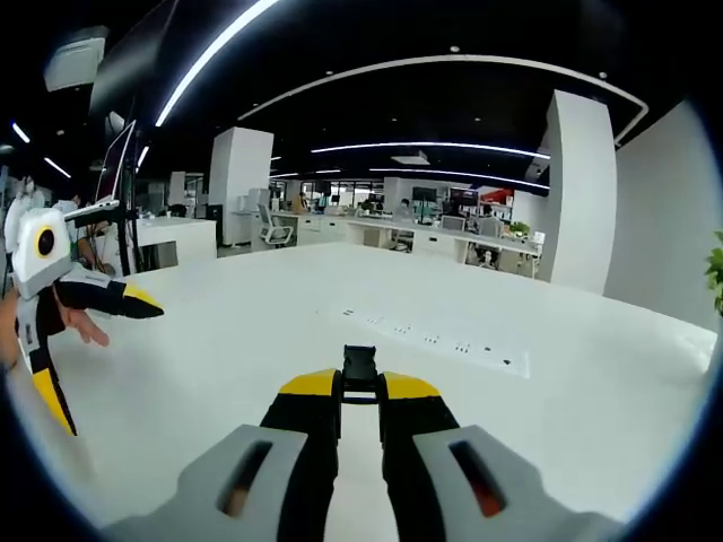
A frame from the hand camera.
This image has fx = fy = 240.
the point at (215, 162) camera distance = 4.0 m
camera depth of the point at (487, 224) = 3.5 m
the point at (254, 164)–the tabletop near (435, 338) distance = 5.1 m
